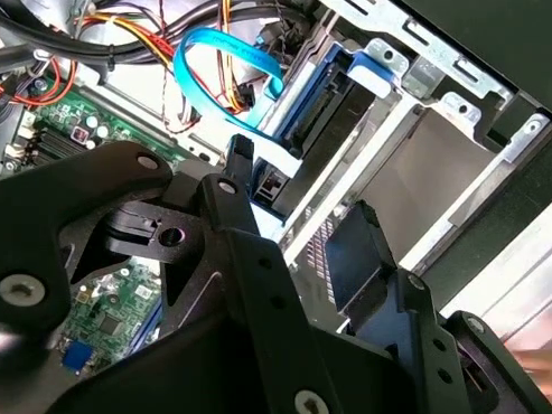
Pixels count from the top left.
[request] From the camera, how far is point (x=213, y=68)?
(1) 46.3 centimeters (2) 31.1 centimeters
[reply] (2) 31.1 centimeters
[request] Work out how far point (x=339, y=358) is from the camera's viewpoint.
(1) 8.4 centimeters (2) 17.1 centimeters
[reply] (1) 8.4 centimeters
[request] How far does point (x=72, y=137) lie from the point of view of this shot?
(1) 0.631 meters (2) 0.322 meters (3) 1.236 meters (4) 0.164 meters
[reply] (2) 0.322 meters
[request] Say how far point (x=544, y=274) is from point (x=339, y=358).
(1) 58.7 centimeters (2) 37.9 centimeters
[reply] (2) 37.9 centimeters
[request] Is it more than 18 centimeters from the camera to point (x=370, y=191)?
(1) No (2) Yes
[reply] (2) Yes
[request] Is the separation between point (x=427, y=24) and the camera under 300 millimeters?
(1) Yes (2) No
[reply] (1) Yes
